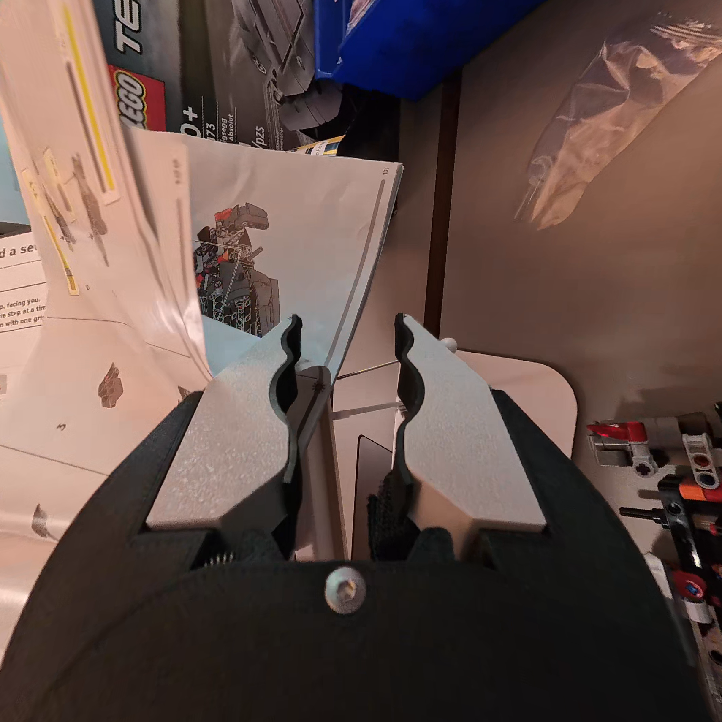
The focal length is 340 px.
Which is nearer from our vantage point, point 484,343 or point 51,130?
point 51,130

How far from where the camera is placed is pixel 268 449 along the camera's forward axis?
2.97 inches

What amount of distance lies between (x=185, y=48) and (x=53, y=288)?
0.187m

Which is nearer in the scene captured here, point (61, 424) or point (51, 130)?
point (51, 130)

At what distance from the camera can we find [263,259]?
0.619ft

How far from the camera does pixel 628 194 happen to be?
0.200 metres

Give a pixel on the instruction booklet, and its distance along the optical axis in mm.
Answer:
[285, 229], 191 mm

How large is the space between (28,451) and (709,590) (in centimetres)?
33.7

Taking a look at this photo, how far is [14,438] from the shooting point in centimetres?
17.7

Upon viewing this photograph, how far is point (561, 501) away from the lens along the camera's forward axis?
0.067m

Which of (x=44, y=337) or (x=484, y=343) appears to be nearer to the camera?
(x=44, y=337)

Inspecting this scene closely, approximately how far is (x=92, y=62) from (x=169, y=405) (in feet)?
0.450

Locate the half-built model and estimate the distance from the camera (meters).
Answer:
(698,519), 0.171 meters

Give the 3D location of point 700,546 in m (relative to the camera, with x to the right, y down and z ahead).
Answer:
(0.160, 0.088, 0.169)

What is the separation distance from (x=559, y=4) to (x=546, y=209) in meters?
0.129

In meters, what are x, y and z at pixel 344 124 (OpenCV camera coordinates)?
(-0.016, -0.217, 0.307)

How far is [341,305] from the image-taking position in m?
0.166

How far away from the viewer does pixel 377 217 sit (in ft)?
0.597

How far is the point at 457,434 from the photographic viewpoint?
0.264ft
